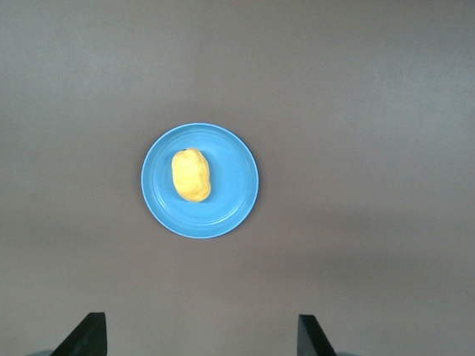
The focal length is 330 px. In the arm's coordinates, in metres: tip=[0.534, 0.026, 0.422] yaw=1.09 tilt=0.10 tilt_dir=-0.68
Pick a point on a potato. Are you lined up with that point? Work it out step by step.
Potato: at (189, 164)
Where the gripper would land: (222, 187)
Gap right in the image ≈ -0.051 m
Gap up in the image ≈ 0.046 m
Image right, in the arm's axes = (cos(yaw), sin(yaw)) = (cos(1.09), sin(1.09)) = (0.462, 0.887)
Image up, in the arm's axes = (-sin(yaw), cos(yaw)) = (-0.887, 0.462)
Move = gap right × image right + gap up × image up = -0.051 × (0.462, 0.887) + 0.046 × (-0.887, 0.462) = (-0.064, -0.024) m
Goal = tip + move = (0.534, 0.026) + (-0.064, -0.024) = (0.470, 0.002) m
Distance to move = √((-0.064)² + (-0.024)²) = 0.068 m
Lined up (within 0.02 m)? 0.068 ≥ 0.02, so no
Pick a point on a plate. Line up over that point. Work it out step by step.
Plate: at (210, 218)
Where the gripper would land: (222, 187)
Gap right in the image ≈ -0.022 m
Gap up in the image ≈ -0.055 m
Image right, in the arm's axes = (cos(yaw), sin(yaw)) = (cos(1.09), sin(1.09)) = (0.462, 0.887)
Image up, in the arm's axes = (-sin(yaw), cos(yaw)) = (-0.887, 0.462)
Move = gap right × image right + gap up × image up = -0.022 × (0.462, 0.887) + (-0.055) × (-0.887, 0.462) = (0.039, -0.045) m
Goal = tip + move = (0.534, 0.026) + (0.039, -0.045) = (0.573, -0.019) m
Distance to move = √(0.039² + (-0.045)²) = 0.060 m
Lined up to begin with (within 0.02 m)? 0.060 ≥ 0.02, so no
